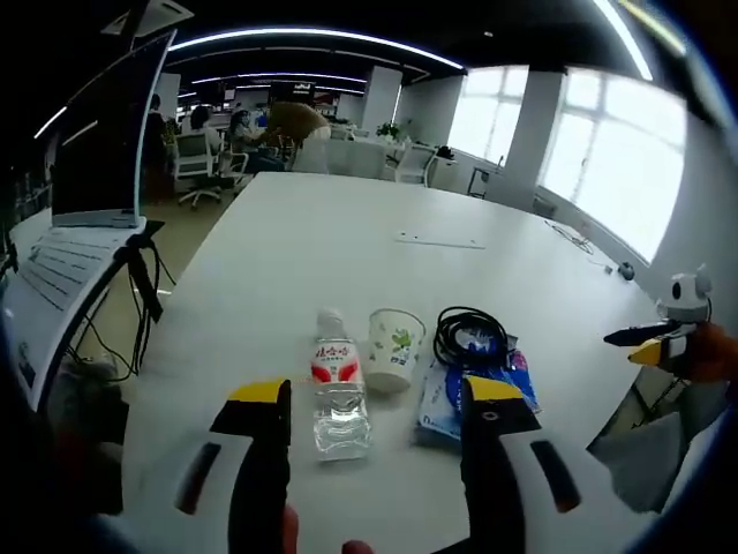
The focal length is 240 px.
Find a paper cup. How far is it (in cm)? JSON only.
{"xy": [396, 329], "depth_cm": 25.9}
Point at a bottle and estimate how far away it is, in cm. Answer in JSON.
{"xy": [341, 429], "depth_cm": 19.5}
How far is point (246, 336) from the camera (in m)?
0.277
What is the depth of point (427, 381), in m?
0.262
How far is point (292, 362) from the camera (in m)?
0.263
